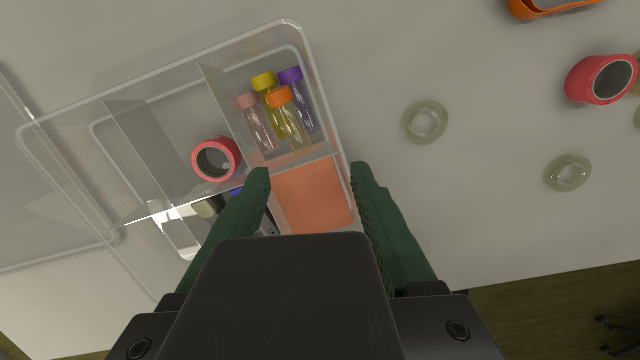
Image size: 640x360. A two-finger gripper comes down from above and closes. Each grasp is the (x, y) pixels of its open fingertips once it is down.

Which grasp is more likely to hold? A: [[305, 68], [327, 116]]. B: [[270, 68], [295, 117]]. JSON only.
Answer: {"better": "B", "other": "misses"}

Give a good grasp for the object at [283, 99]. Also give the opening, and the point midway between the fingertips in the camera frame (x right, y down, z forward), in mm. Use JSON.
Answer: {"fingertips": [[273, 76], [290, 112]], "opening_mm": 35, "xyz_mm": [-36, -81, 239]}

